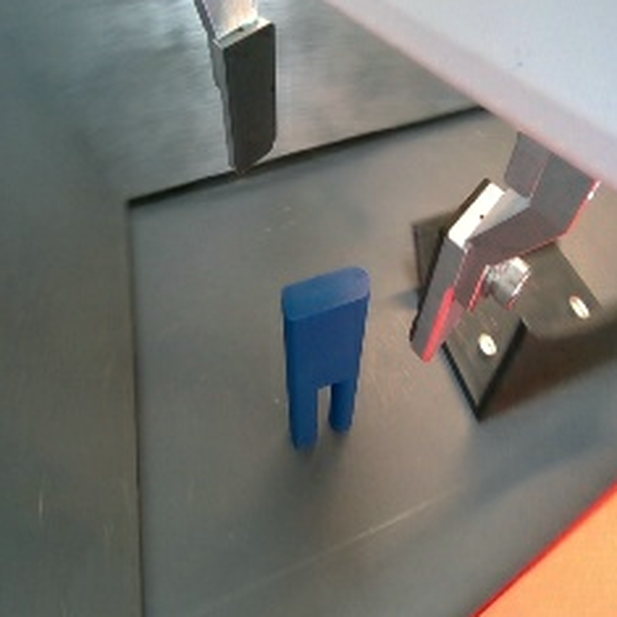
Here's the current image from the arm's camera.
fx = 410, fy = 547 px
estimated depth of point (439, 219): 11.6 inches
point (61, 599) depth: 7.1 inches
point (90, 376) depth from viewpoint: 9.5 inches
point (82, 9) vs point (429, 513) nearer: point (429, 513)
